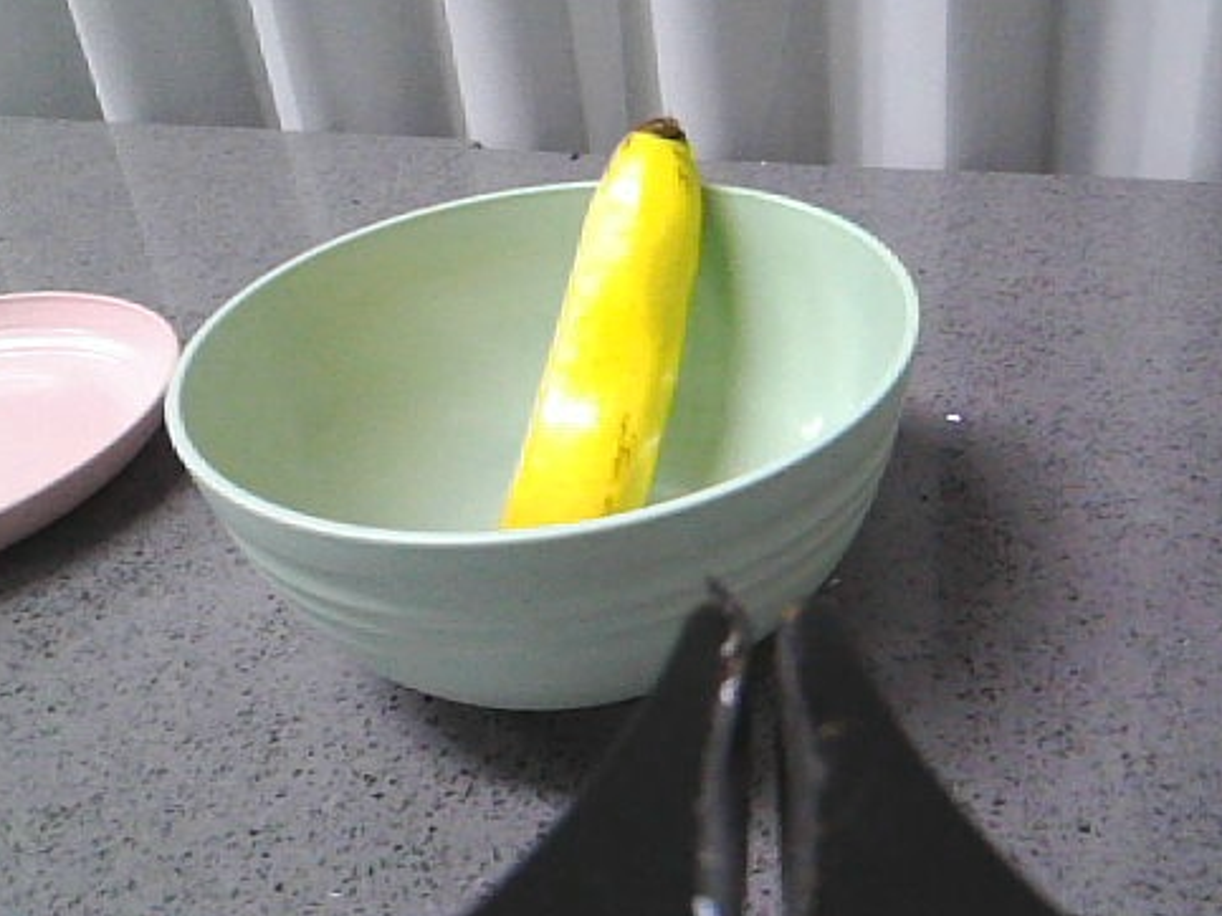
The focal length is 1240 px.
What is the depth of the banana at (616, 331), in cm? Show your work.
Physical size ≈ 3.9 cm
Edge pixels: (560, 316), (684, 350)
Apparent size = √((684 - 560)² + (350 - 316)²) = 129 px
Distance from the camera = focal length × physical size / apparent size = 1240 × 3.9 / 129 = 37.5 cm
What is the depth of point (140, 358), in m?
0.501
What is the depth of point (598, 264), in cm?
37.7
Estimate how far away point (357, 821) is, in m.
0.307
